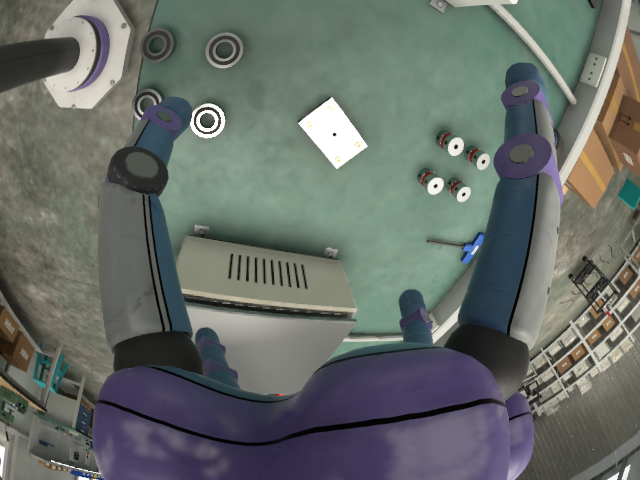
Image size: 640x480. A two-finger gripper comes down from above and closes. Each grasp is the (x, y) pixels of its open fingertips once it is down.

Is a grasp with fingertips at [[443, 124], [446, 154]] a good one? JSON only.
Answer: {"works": true}

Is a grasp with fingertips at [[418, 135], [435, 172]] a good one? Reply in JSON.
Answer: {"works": false, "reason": "misses"}

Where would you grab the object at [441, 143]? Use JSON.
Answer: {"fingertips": [[437, 154], [453, 126]]}

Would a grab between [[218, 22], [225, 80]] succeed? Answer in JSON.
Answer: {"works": true}

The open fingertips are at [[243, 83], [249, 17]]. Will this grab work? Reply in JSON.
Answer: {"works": false, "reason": "slips"}

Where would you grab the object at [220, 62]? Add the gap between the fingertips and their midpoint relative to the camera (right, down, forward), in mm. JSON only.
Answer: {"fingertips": [[218, 76], [233, 25]], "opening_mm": 63, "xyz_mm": [-104, -209, 230]}

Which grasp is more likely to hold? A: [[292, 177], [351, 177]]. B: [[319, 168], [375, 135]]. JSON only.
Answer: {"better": "B", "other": "misses"}

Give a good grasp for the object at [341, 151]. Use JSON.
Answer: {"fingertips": [[310, 149], [356, 116]]}

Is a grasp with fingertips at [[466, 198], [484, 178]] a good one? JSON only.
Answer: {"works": false, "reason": "misses"}

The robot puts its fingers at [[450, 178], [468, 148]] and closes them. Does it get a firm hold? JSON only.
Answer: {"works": false, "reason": "finger_hits_object"}

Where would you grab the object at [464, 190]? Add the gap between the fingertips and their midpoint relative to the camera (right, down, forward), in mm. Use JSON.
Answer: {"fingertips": [[445, 197], [463, 175]], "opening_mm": 49, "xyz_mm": [222, -88, 395]}

